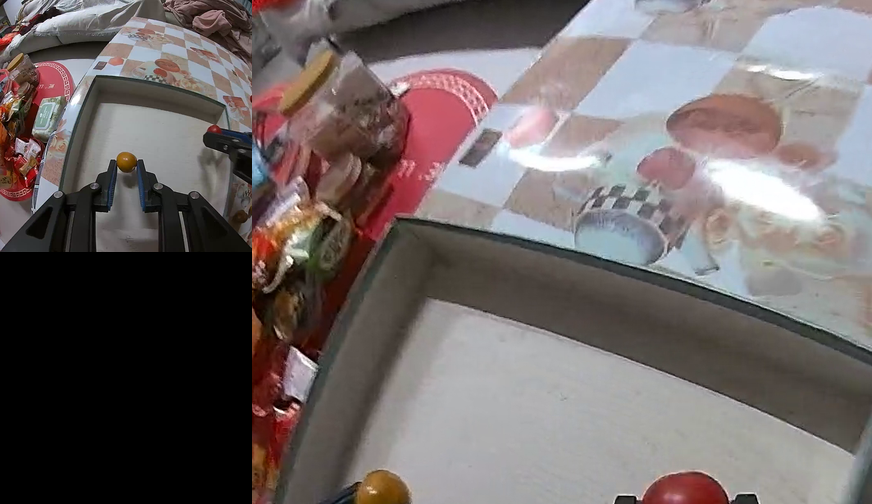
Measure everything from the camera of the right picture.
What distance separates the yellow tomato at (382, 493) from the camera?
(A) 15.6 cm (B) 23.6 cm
A
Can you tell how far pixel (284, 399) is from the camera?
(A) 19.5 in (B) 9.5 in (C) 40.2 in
A
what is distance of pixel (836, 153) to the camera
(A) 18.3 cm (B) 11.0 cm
A
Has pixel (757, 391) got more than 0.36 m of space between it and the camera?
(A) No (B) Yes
A
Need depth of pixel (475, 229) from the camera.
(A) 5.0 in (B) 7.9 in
B
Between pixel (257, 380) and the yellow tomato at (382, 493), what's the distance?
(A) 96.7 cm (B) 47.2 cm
B
